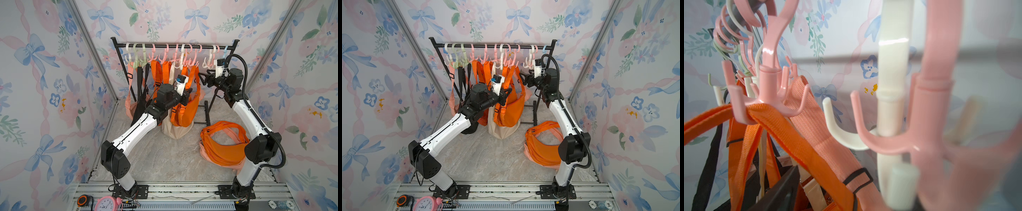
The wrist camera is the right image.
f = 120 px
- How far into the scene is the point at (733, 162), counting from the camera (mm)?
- About 270 millimetres from the camera.
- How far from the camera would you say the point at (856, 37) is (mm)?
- It's 315 millimetres away.
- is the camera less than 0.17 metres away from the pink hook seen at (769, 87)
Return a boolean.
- True
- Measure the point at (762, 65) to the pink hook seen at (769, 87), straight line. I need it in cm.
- They're about 1.6 centimetres apart.
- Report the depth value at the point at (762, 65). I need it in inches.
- Around 3.5 inches.
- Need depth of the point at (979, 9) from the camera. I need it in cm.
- I'd estimate 18.3 centimetres.
